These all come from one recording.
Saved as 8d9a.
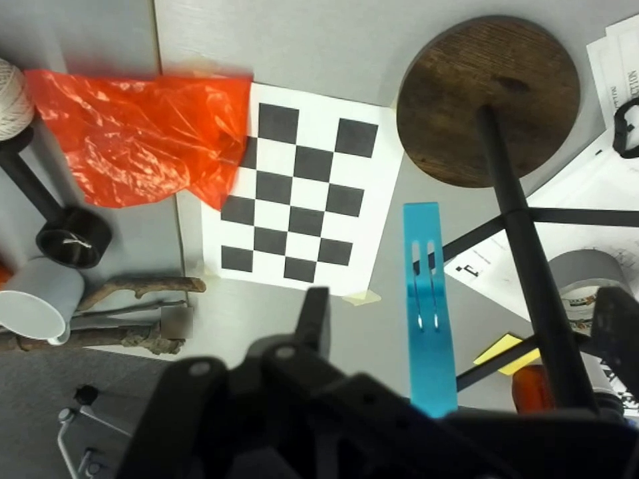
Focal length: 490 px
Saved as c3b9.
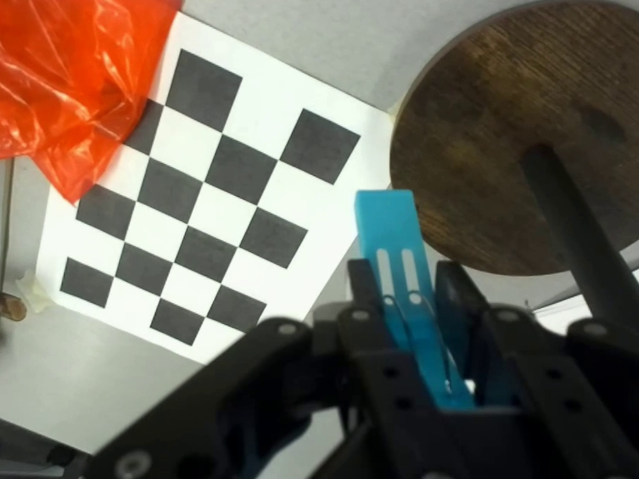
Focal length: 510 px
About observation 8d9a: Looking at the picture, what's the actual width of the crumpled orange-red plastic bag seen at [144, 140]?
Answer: Somewhere near 186 millimetres.
